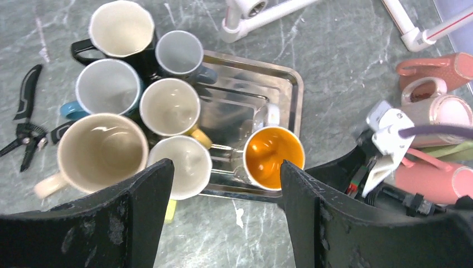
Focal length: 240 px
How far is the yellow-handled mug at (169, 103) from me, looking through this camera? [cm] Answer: approx. 38.1 cm
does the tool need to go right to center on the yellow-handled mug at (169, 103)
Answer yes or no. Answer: no
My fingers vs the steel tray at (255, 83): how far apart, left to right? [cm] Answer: right 4.0 cm
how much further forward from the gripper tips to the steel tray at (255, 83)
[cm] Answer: approx. 29.0 cm
